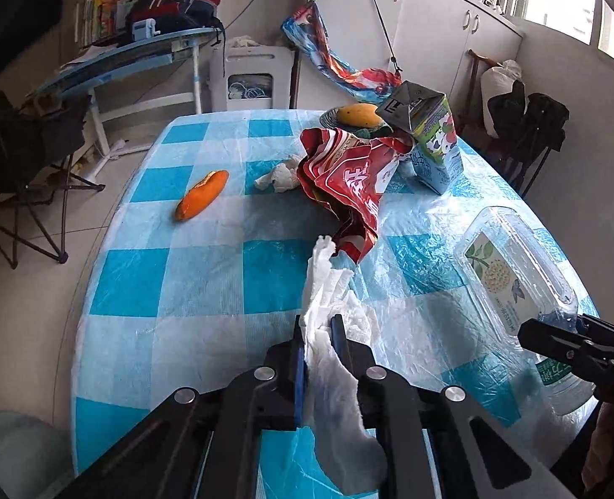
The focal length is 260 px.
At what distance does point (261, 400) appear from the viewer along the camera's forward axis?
0.070m

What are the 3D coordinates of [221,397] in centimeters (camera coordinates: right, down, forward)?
(-2.6, 4.4, 6.5)

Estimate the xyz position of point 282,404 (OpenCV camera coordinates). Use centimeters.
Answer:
(-0.8, 4.7, 6.8)

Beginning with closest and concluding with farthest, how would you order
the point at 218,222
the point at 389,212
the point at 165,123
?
1. the point at 218,222
2. the point at 389,212
3. the point at 165,123

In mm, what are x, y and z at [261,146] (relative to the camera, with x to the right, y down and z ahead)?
(-51, -115, 272)

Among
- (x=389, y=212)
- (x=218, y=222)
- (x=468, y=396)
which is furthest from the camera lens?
(x=389, y=212)

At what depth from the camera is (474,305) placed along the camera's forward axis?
160 mm

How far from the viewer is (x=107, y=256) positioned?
0.507 feet

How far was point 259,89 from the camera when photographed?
0.980 metres

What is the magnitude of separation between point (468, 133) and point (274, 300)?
1.487 metres

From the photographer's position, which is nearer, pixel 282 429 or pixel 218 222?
pixel 282 429

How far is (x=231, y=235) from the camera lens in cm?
18.2

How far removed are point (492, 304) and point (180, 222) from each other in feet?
0.793

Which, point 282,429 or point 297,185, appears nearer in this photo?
point 282,429

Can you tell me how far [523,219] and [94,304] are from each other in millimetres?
442

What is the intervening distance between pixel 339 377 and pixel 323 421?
0.016 m

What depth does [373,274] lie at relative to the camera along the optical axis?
0.171 metres

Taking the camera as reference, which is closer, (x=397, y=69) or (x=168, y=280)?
(x=168, y=280)

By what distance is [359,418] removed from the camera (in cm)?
6.2

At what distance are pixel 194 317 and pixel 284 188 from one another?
126 mm

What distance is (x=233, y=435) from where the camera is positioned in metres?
0.050

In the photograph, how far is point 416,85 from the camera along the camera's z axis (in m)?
0.158

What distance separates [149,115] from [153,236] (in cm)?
137.0
